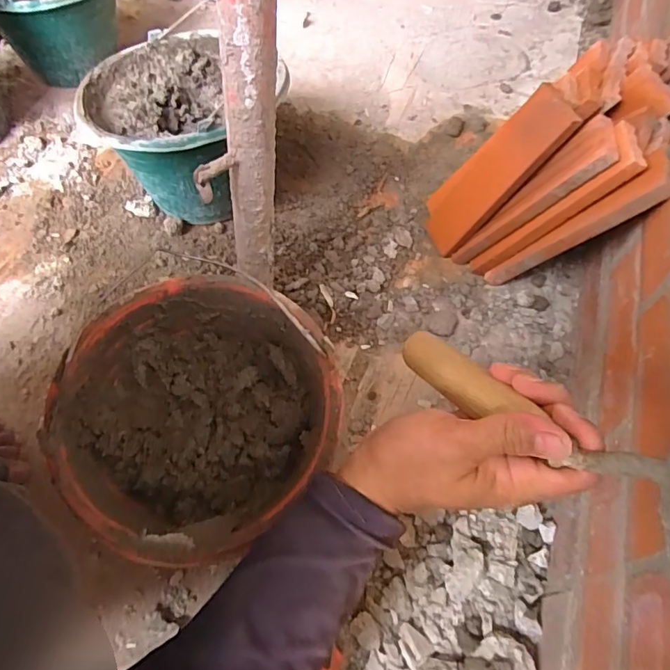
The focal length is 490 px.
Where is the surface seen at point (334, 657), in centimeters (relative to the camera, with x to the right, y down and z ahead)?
(-0.3, 26.3, 40.5)

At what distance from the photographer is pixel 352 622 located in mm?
461

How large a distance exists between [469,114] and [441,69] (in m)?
0.145

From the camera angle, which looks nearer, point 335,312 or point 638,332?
point 638,332

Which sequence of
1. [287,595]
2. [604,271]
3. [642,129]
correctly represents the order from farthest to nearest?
[604,271] > [642,129] > [287,595]

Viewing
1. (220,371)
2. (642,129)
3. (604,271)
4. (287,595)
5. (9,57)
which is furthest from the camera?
(9,57)

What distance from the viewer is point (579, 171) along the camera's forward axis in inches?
21.41

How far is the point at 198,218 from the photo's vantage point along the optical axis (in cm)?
69.5

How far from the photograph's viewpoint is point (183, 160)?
580 millimetres

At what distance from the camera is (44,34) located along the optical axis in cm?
77.2

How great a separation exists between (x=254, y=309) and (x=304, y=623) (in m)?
0.273

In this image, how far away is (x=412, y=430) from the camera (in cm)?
26.6

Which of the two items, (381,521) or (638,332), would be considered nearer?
(381,521)

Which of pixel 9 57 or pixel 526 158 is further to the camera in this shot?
pixel 9 57

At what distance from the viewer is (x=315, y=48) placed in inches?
38.56

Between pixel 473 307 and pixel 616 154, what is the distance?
0.759 feet

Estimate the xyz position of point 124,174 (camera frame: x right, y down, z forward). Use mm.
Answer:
(-353, -268, 774)

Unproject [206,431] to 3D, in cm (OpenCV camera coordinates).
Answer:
(-11.9, 8.8, 43.5)

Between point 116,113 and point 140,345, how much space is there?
351 mm

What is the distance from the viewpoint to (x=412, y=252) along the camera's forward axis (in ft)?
2.313

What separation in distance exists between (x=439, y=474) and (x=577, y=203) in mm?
431

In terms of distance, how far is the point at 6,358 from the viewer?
58.3 cm

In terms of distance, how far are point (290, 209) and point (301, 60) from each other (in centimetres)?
41.7
